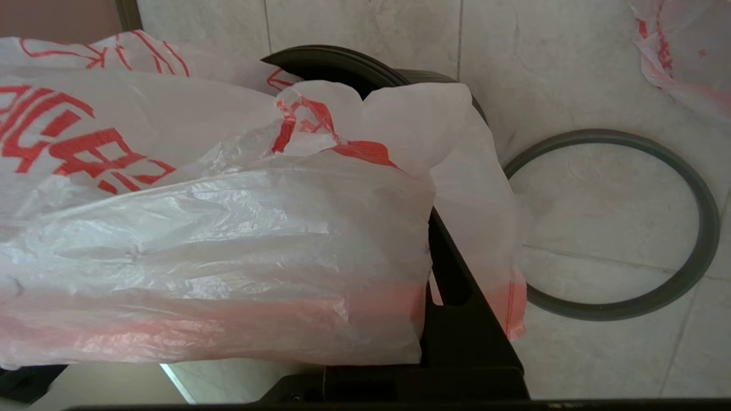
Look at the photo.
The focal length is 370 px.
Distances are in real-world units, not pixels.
The distance of point (x=487, y=33) from point (x=496, y=51) is about 2 centimetres.
The scene depth at point (x=718, y=250) is 39 centimetres.
From the viewpoint of this photo, point (x=349, y=33) is 50 centimetres away.
In the real scene, point (x=624, y=329) and point (x=651, y=96) are separated by 30 centimetres, point to point.
When point (x=651, y=96) and point (x=624, y=329) are compared by camera distance, the farther is point (x=624, y=329).
Going straight from point (x=718, y=250) to point (x=578, y=266) covers 14 centimetres.
Point (x=487, y=33) is at a depth of 41 centimetres.
